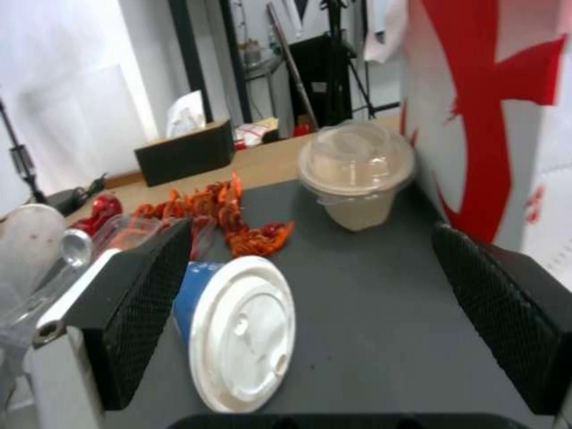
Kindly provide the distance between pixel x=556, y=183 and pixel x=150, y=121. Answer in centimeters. 85.1 centimeters
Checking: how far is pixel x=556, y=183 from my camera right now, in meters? 0.196 meters
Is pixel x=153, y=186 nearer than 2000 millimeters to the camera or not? Yes
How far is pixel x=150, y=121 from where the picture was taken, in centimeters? 80.5 centimeters
